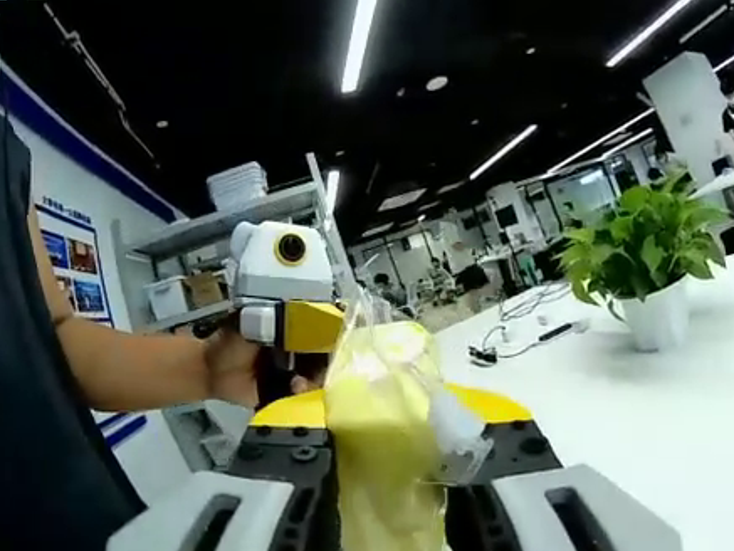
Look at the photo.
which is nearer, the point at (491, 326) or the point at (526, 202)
The point at (491, 326)
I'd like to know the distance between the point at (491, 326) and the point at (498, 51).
Roughly 2.73m
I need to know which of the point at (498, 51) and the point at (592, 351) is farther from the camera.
The point at (498, 51)
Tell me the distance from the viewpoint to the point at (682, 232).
Roughly 0.43m
